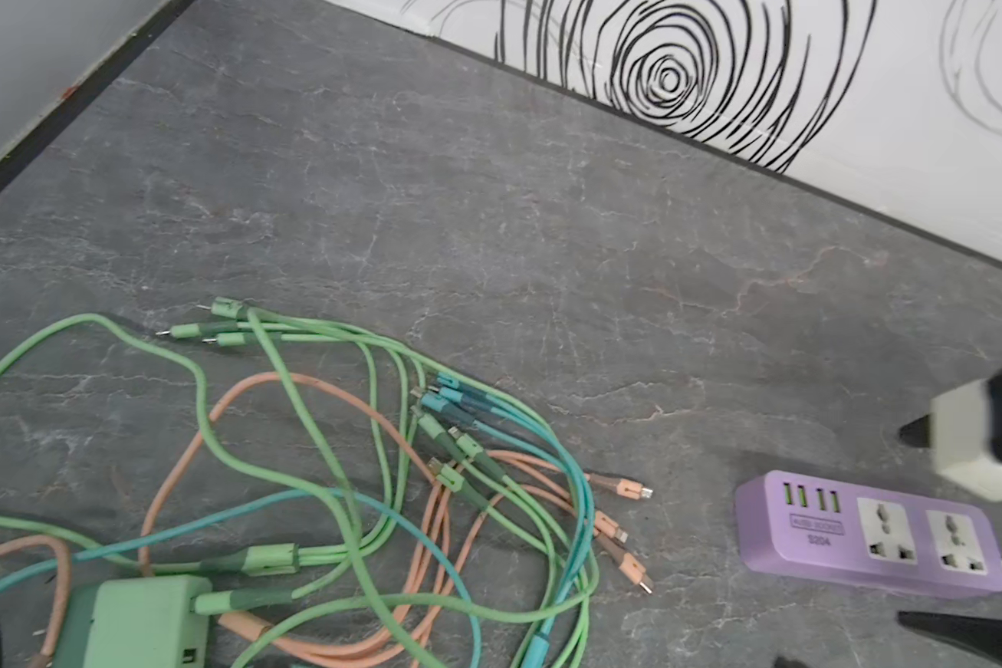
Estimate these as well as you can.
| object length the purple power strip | 16 centimeters |
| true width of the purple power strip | 5 centimeters |
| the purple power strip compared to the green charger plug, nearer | the green charger plug |
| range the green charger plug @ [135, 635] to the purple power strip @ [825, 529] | 34 centimeters |
